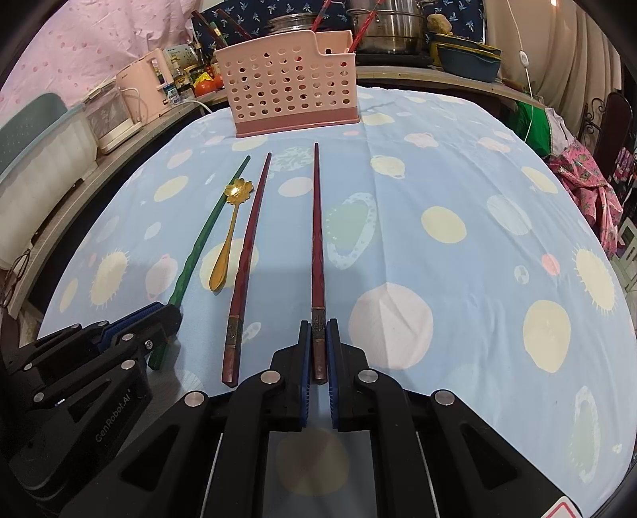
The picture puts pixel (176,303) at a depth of 14.7cm.
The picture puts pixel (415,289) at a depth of 13.3cm.
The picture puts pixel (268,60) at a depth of 22.7cm.
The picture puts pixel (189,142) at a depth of 35.2cm.
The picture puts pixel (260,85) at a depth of 25.8cm.
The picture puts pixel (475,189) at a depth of 18.0cm.
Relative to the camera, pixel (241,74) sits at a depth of 24.1cm.
